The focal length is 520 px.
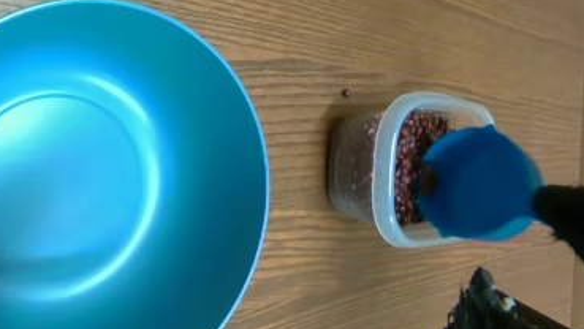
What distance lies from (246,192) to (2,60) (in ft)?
0.423

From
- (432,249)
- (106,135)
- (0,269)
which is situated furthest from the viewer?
(432,249)

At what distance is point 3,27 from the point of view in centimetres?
16.9

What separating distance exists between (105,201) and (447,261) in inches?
16.69

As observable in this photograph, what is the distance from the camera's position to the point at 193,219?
27.7cm

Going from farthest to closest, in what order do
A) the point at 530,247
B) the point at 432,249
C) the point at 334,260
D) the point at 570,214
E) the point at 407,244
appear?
the point at 530,247
the point at 432,249
the point at 334,260
the point at 407,244
the point at 570,214

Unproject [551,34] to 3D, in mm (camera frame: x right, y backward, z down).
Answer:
(347, -736, -178)

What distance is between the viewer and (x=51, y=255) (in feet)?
0.814

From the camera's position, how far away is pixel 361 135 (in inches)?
15.84

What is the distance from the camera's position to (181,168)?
27.8cm

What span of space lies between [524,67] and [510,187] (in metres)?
0.356

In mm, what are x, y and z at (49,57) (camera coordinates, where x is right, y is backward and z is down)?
(-112, -222, -49)

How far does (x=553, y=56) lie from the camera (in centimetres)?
74.5

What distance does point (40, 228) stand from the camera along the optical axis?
0.244 meters

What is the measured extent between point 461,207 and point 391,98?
133mm

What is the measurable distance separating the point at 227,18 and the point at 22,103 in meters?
0.168

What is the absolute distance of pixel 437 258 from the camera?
0.574 m

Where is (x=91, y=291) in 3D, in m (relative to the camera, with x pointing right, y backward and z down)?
(-0.104, -0.259, 0.066)

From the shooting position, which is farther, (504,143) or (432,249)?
(432,249)

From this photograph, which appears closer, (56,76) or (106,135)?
(56,76)

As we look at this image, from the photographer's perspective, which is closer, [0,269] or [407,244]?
[0,269]

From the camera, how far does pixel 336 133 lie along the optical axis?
1.424ft

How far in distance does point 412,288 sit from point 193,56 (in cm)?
39.6
